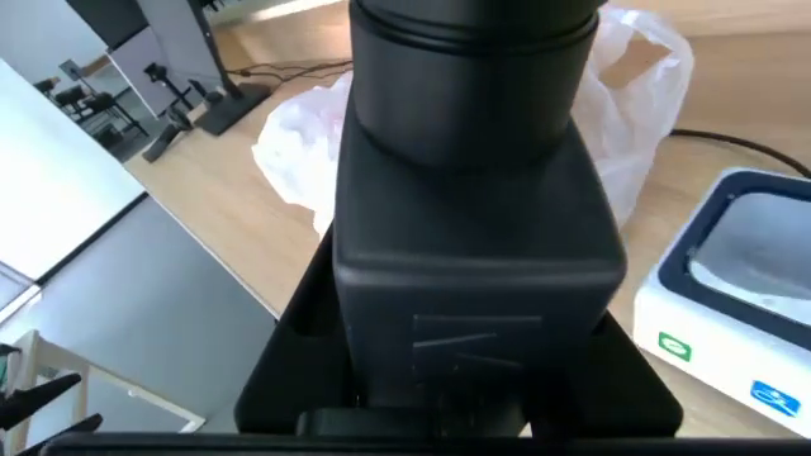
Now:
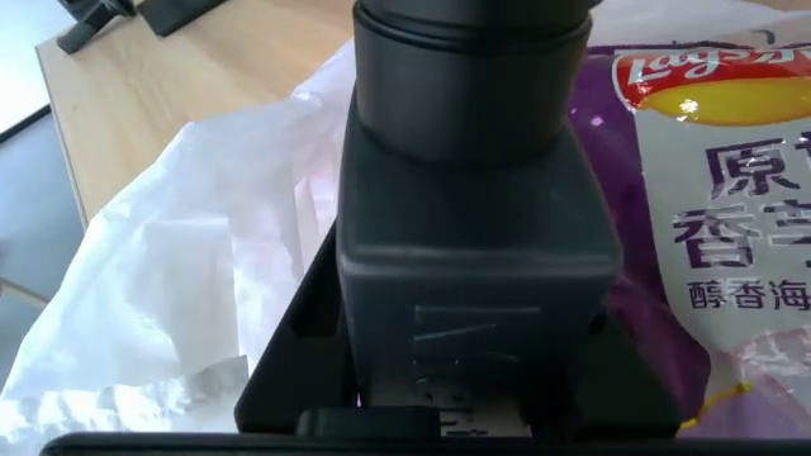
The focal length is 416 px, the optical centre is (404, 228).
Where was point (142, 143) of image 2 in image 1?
[220, 192]
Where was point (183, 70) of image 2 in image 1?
[236, 150]
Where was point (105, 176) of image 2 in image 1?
[201, 213]
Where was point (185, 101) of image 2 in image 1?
[242, 165]
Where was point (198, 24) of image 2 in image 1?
[241, 124]
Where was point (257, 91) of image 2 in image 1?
hidden
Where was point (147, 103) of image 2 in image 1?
[217, 172]
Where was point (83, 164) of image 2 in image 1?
[183, 213]
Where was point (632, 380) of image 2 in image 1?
on the gripper
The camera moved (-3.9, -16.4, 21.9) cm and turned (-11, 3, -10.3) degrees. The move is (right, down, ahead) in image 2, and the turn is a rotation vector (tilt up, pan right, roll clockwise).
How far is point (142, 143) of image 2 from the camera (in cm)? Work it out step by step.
Match in image 1: (220, 192)
Lens distortion: small
Corrected for the turn = (220, 192) rotated by (11, -3, 10.3) degrees = (202, 70)
Shift in y = 70 - 143 = -73 px
Pixels from centre = 70 - 228 = -158 px
Depth = (focal length · move down - pixels from centre · move ahead) / shift = (416 · (-16.4) - (-158) · 21.9) / (-73) = (-6822.4 - (-3460.2)) / (-73) = -3362.2 / (-73) = 46.1 cm
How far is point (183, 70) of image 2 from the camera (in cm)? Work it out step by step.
Match in image 1: (236, 150)
Lens distortion: small
Corrected for the turn = (236, 150) rotated by (11, -3, 10.3) degrees = (224, 26)
Shift in y = 26 - 70 = -44 px
Pixels from centre = 26 - 228 = -202 px
Depth = (focal length · move down - pixels from centre · move ahead) / shift = (416 · (-16.4) - (-202) · 21.9) / (-44) = (-6822.4 - (-4423.8)) / (-44) = -2398.6 / (-44) = 54.5 cm
